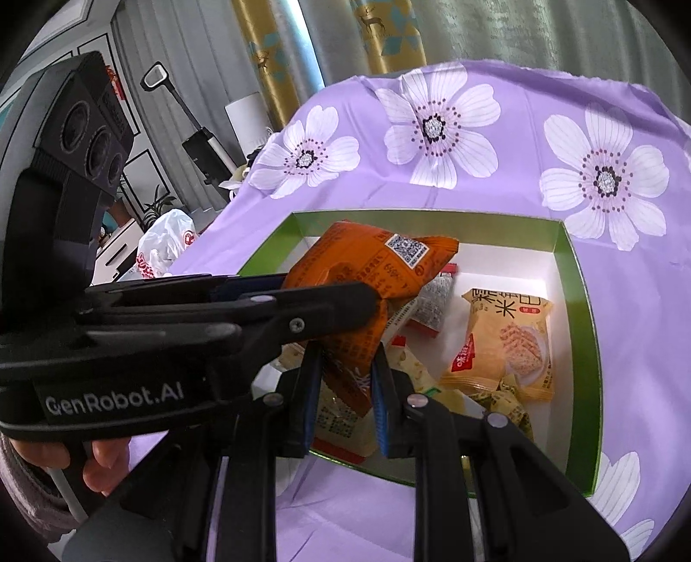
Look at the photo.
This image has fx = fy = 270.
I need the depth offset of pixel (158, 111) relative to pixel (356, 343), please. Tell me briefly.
That's about 121.5 centimeters.
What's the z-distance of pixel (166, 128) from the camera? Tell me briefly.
About 142.3 centimeters from the camera.
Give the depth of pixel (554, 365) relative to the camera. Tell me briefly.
Roughly 13.5 centimeters from the viewpoint.
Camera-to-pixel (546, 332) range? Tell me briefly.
Close to 14.5 centimeters.
